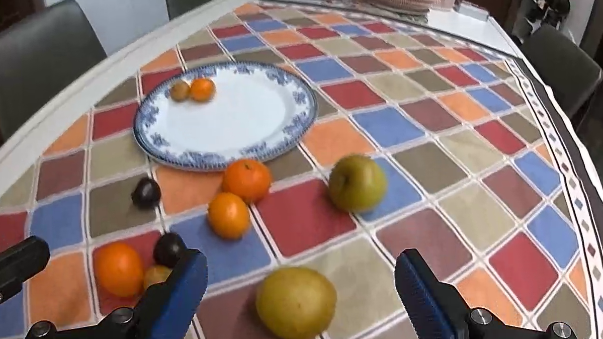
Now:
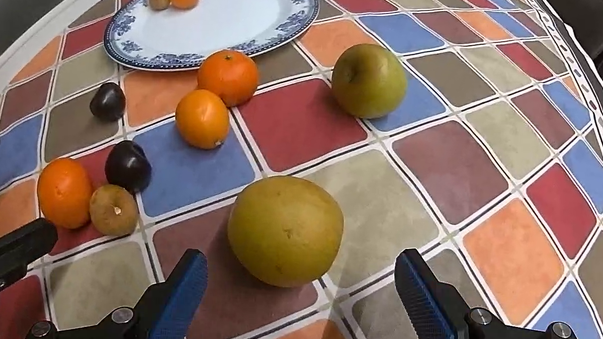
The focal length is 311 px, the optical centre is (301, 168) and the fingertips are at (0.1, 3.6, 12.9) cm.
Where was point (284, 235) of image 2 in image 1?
[295, 306]
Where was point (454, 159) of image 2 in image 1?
[426, 240]
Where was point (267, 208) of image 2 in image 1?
[283, 288]
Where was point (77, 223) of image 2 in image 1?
[131, 293]
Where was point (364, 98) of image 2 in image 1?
[353, 201]
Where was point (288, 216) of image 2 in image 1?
[298, 293]
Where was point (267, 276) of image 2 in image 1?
[285, 334]
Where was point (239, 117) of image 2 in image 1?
[256, 213]
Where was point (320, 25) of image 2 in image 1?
[319, 125]
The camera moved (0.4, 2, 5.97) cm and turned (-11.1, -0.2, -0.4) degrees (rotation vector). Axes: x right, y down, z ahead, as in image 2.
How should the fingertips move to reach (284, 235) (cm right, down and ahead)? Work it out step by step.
Match in image 1: (295, 306)
Lens distortion: too large to triangulate
Depth: about 11.2 cm
Right of the camera = (x - centre x) * depth / focal length = (284 - 301) * 11.2 / 311 = -0.6 cm
Down from the camera = (y - centre y) * depth / focal length = (235 - 168) * 11.2 / 311 = 2.4 cm
From the fingertips = (right, down, depth) - fingertips = (-0.6, 2.4, 11.2) - (0.1, 3.6, 12.9) = (-0.7, -1.2, -1.7) cm
Between the fingers? maybe
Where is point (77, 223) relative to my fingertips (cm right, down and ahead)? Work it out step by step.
Match in image 1: (131, 293)
Lens distortion: too large to triangulate
Depth: about 13.6 cm
Right of the camera: about -12.3 cm
Down from the camera: about 3.0 cm
From the fingertips = (right, down, depth) - fingertips = (-12.3, 3.0, 13.6) - (0.1, 3.6, 12.9) = (-12.4, -0.6, 0.7) cm
Between the fingers? no
